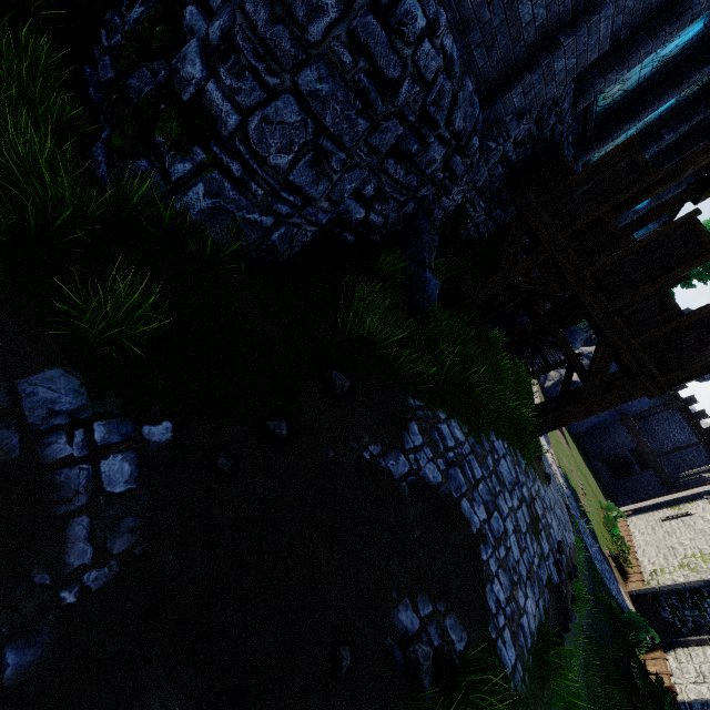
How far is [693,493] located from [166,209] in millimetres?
43552

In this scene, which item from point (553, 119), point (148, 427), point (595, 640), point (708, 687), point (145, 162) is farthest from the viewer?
point (708, 687)

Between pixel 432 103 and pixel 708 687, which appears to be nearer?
pixel 432 103

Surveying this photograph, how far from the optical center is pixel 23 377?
2.86 m

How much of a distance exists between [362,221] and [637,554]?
113 feet

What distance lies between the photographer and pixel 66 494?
2.65 m

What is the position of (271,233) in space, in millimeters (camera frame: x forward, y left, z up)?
(4770, 1125, 1632)

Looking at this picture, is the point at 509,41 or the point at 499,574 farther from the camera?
the point at 509,41

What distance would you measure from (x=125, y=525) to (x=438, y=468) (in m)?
3.72

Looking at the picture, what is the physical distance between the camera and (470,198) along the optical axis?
8.85 meters

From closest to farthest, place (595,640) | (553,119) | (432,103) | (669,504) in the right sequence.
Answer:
(432,103) → (553,119) → (595,640) → (669,504)

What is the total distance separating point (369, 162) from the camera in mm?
4930

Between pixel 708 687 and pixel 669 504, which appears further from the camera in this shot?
pixel 669 504

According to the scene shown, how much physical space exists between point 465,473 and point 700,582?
90.4 feet

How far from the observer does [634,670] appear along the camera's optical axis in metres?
15.0

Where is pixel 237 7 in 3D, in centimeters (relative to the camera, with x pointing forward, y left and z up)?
(400, 132, 392)

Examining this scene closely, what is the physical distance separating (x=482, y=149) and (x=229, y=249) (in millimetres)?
5655

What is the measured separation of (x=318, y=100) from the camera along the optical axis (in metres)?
4.00

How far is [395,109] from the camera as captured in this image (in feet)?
14.6

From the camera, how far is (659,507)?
32.0 m

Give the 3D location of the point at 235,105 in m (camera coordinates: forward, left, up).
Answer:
(3.99, 1.34, 2.80)

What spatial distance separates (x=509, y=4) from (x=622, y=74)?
5213 millimetres

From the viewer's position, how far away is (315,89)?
393 centimetres
